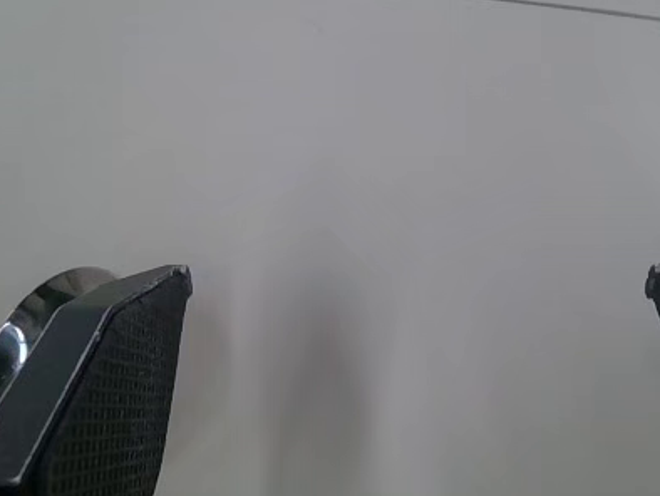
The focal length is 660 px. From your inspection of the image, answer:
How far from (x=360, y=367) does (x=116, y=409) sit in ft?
0.274

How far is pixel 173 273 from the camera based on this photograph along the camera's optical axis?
0.096 meters

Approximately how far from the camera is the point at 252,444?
0.135 m

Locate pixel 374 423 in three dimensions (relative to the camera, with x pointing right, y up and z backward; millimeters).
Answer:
(9, -37, -141)

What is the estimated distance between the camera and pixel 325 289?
0.159 meters

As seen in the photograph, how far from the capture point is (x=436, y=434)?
0.140 m

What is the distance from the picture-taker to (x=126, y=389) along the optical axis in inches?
2.90

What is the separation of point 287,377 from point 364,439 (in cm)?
2.1

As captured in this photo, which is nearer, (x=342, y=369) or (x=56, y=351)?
(x=56, y=351)

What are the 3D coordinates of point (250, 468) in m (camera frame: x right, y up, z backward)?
(-0.016, -0.044, -0.132)

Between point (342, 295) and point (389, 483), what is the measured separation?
0.146 ft

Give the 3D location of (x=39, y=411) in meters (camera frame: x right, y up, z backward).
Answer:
(-0.027, -0.015, -0.060)

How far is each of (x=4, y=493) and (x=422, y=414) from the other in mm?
101

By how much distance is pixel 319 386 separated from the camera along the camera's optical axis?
0.144m

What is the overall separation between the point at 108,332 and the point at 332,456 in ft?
0.252

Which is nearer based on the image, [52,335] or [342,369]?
[52,335]

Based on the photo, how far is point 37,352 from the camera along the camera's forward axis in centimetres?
6.7

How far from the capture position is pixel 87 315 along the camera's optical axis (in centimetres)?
7.3

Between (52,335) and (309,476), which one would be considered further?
(309,476)

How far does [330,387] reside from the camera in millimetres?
144
